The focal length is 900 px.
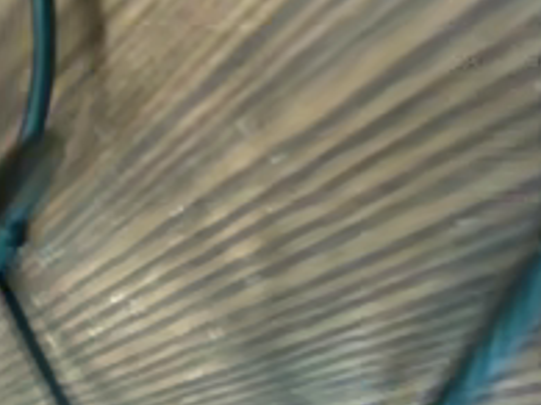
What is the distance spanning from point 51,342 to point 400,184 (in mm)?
120

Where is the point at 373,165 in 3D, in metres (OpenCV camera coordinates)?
(0.013, -0.005, 0.129)

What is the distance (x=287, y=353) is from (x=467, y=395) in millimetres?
33

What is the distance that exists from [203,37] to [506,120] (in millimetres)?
47

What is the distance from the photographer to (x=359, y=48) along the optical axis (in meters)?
0.121

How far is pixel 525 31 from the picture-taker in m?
0.106

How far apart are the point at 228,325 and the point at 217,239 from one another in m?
0.019

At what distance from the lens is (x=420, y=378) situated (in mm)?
142

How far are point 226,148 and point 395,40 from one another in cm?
3.8

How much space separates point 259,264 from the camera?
15.3 centimetres

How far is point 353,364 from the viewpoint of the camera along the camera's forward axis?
5.92 inches

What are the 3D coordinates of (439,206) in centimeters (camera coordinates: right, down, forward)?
(2.1, 0.0, 12.5)

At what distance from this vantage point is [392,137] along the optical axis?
0.124 metres

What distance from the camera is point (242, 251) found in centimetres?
15.4

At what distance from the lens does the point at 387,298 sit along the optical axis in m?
0.139

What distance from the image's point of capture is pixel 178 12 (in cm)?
13.8

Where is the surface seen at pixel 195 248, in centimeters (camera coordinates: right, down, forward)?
(-1.4, 0.8, 16.2)
